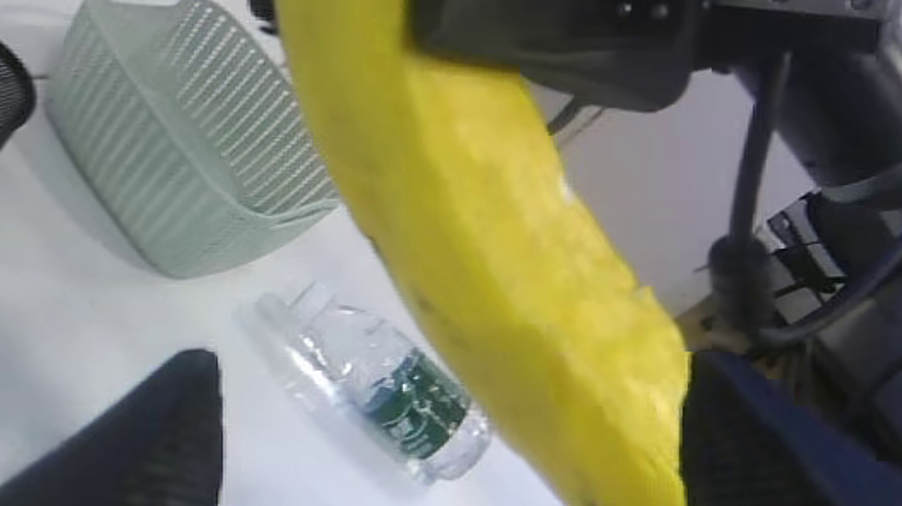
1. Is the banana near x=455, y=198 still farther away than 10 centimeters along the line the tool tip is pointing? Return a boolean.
False
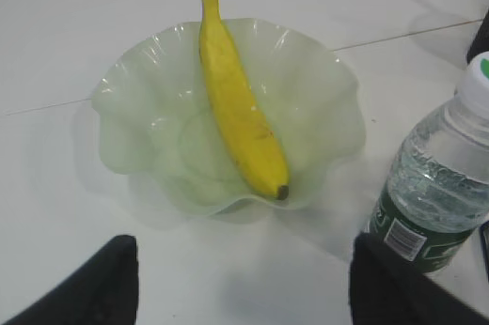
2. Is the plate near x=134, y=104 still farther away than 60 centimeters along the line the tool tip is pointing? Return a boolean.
False
